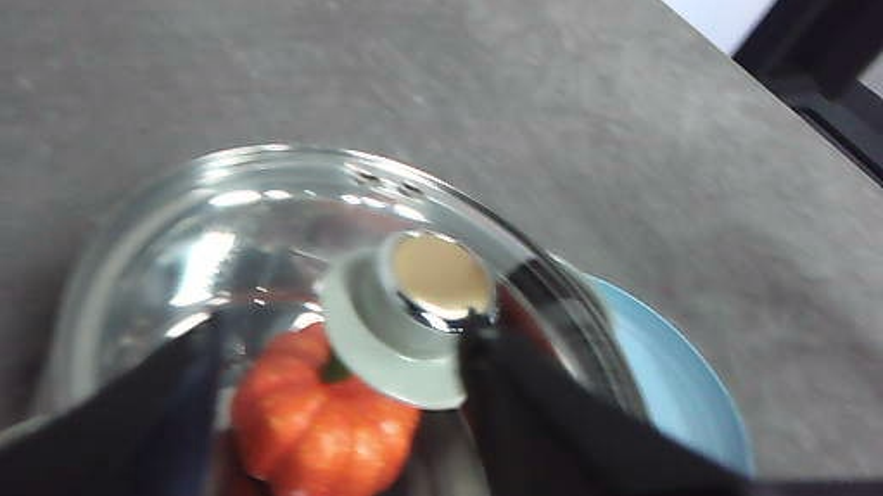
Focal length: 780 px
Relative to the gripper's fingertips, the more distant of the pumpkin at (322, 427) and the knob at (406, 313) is the pumpkin.
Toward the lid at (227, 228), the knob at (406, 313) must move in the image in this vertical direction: up.
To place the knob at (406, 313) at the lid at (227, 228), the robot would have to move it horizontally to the left in the image.
